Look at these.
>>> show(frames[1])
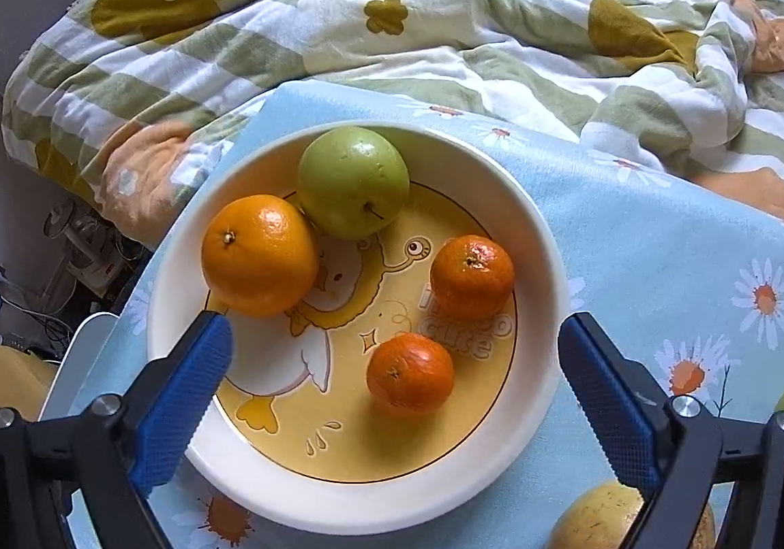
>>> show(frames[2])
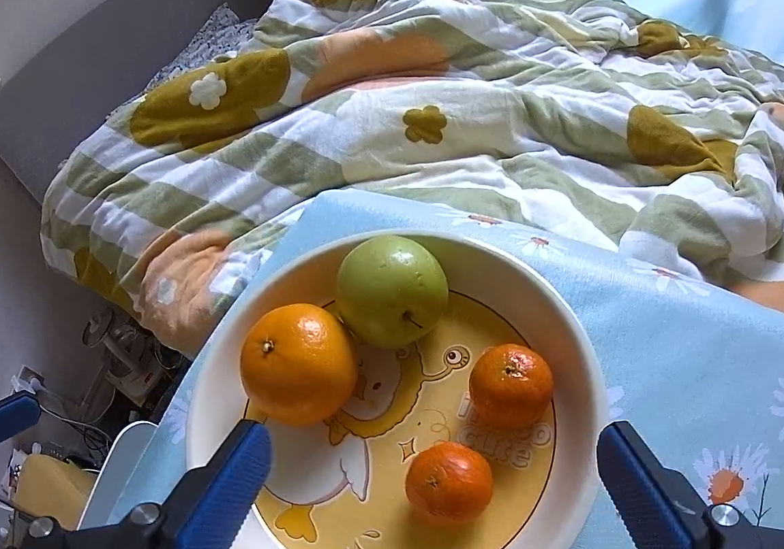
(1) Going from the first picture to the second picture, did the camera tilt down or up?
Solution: up
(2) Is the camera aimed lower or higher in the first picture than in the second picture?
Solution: lower
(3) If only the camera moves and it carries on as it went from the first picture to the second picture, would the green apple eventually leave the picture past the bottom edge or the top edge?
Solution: the bottom edge
